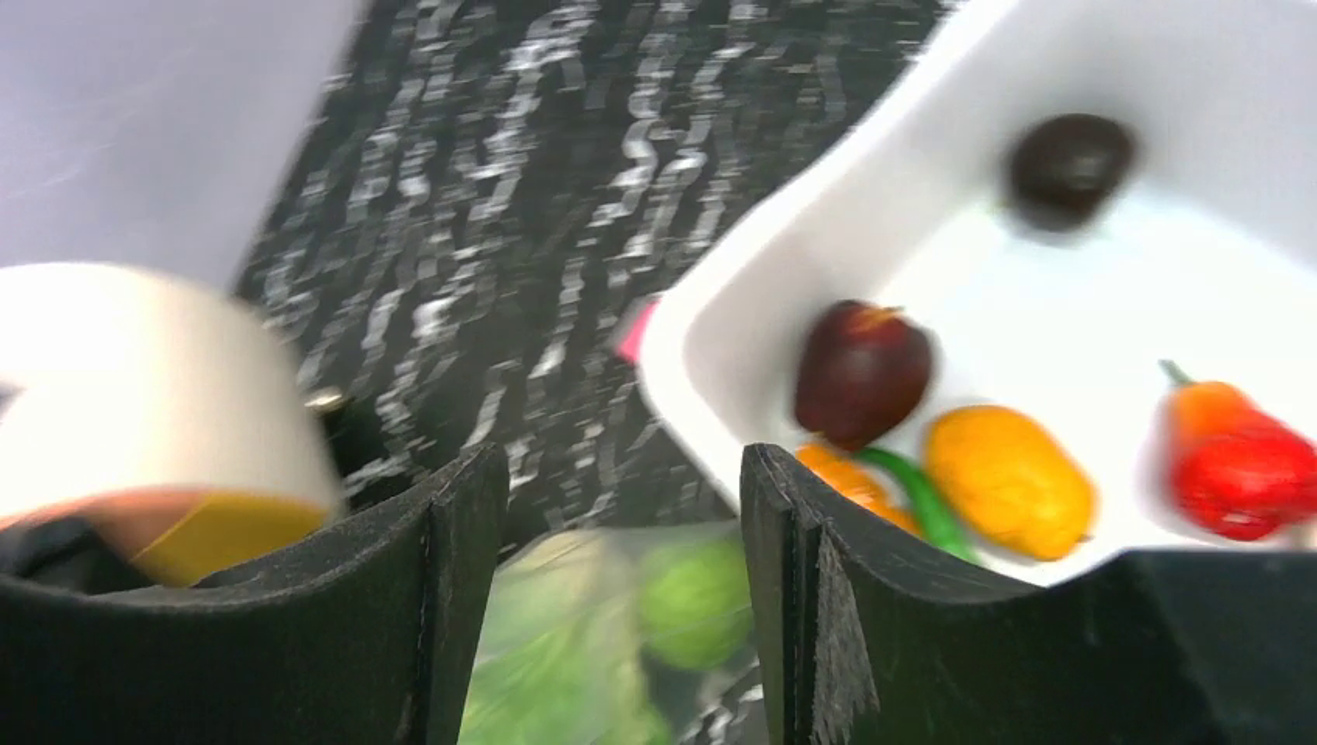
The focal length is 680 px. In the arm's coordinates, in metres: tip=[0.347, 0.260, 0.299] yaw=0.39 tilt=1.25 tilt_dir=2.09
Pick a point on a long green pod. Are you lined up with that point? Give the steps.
Long green pod: pixel (935, 516)
Spot straight below the gripper: (813, 558)
Offset right in the picture ≈ 0.070 m
Offset up in the picture ≈ 0.015 m
Picture right, in the arm's axes = (cos(yaw), sin(yaw)) = (cos(0.39), sin(0.39)) = (0.925, 0.380)
Picture up, in the arm's axes = (-sin(yaw), cos(yaw)) = (-0.380, 0.925)
Move = offset right * picture right + offset up * picture up = 0.070 * (0.925, 0.380) + 0.015 * (-0.380, 0.925) = (0.059, 0.040) m
New position = tip + move = (0.347, 0.260) + (0.059, 0.040) = (0.406, 0.300) m
Length of the move = sqrt(0.059^2 + 0.040^2) = 0.071 m
Lined up (within 0.02 m)? 0.071 >= 0.02, so no
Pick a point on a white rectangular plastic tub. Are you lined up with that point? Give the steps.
White rectangular plastic tub: pixel (1182, 286)
Spot straight below the gripper: (813, 558)
Offset right in the picture ≈ 0.216 m
Offset up in the picture ≈ 0.136 m
Picture right, in the arm's axes = (cos(yaw), sin(yaw)) = (cos(0.39), sin(0.39)) = (0.925, 0.380)
Picture up, in the arm's axes = (-sin(yaw), cos(yaw)) = (-0.380, 0.925)
Move = offset right * picture right + offset up * picture up = 0.216 * (0.925, 0.380) + 0.136 * (-0.380, 0.925) = (0.148, 0.208) m
New position = tip + move = (0.347, 0.260) + (0.148, 0.208) = (0.495, 0.468) m
Length of the move = sqrt(0.148^2 + 0.208^2) = 0.255 m
Lined up (within 0.02 m)? 0.255 >= 0.02, so no
